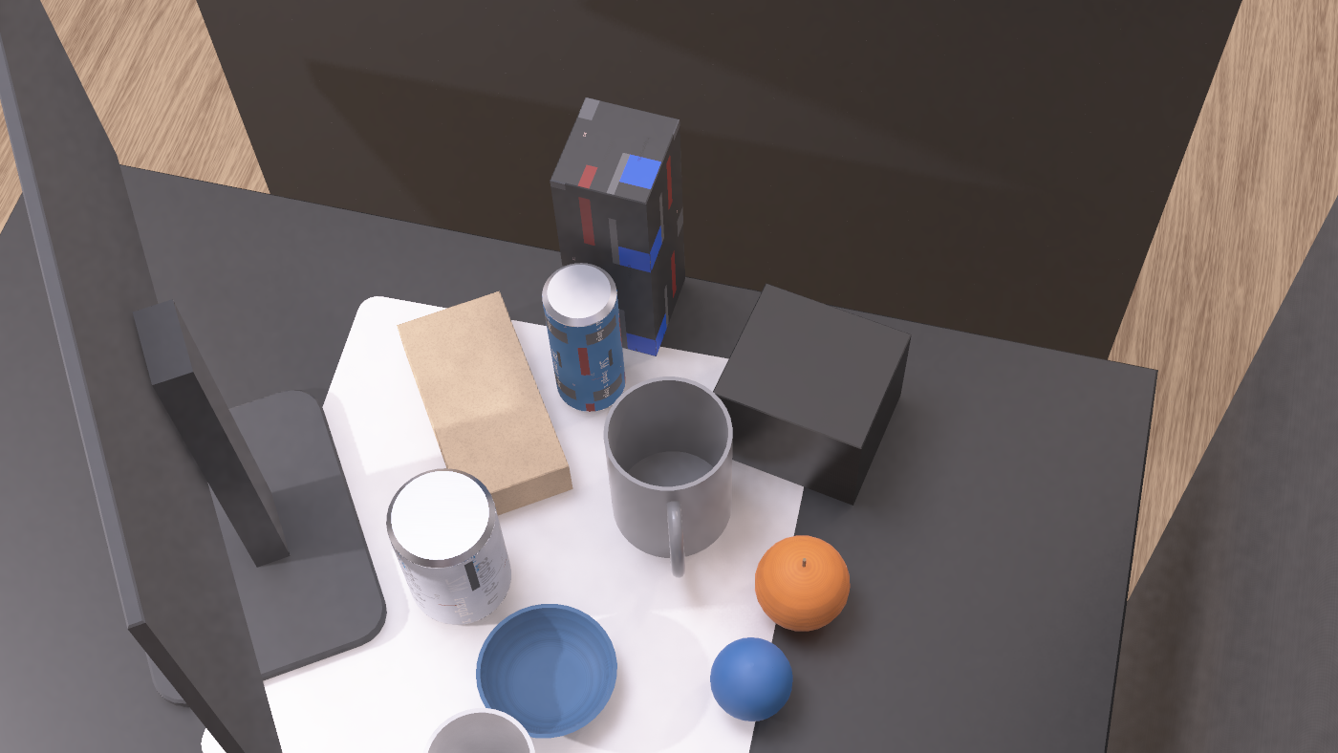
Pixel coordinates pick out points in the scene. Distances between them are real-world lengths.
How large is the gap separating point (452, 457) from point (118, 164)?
1.070ft

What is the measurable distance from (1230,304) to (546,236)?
2.942 feet

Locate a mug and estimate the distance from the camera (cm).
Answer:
(670, 452), 132.4 cm

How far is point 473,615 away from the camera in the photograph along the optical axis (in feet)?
4.106

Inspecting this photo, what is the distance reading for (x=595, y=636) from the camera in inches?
48.68

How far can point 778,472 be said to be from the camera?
1309 mm

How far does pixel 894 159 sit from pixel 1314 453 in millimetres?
688

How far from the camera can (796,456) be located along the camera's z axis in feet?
4.180

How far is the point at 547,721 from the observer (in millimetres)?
1221

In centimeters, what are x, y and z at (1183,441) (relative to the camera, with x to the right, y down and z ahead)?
(62.5, 7.9, 214.0)

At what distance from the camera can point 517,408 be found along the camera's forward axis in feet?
4.285

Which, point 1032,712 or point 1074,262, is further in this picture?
point 1074,262

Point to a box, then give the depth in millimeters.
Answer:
[625, 212], 1209 millimeters

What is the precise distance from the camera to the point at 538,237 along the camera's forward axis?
6.411ft

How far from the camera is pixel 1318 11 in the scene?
246.7 centimetres

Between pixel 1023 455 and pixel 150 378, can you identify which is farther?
pixel 1023 455

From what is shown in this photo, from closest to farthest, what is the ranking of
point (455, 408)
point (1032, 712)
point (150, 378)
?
point (150, 378) → point (1032, 712) → point (455, 408)

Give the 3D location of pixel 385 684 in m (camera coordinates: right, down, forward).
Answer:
(-0.200, 0.217, 1.244)

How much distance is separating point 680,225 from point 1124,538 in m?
0.400
